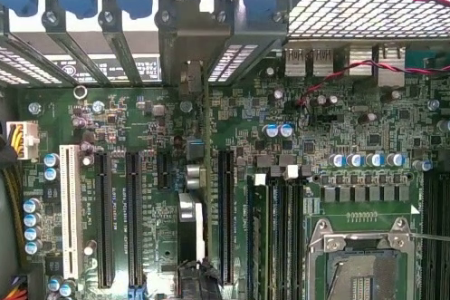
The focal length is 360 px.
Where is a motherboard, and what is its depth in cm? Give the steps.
Position in the image: (299, 198)
Edges: (23, 180), (427, 210)
Apparent size = sqrt((427 - 23)**2 + (210 - 180)**2) = 405 px
Physical size ~ 27.8 cm
Distance from the camera = focal length * physical size / apparent size = 360 * 27.8 / 405 = 24.7 cm
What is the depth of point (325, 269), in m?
0.245
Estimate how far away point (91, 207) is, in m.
0.238
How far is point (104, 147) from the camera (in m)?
0.238
